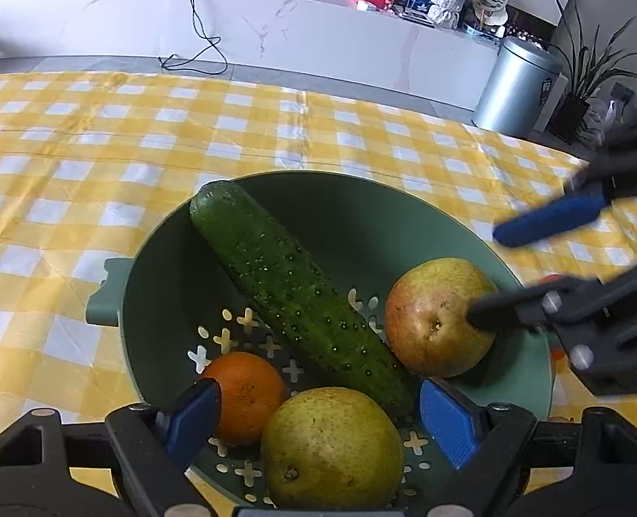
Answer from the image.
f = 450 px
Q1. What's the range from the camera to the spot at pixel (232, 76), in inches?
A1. 58.8

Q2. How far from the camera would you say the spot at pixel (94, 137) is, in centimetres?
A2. 37.4

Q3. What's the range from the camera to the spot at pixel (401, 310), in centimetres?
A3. 20.8

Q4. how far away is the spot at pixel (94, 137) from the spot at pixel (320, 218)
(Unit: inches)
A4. 10.0

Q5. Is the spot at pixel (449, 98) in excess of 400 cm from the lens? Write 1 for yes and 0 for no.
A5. 0

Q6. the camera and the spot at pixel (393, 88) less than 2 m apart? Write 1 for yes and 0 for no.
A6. 1

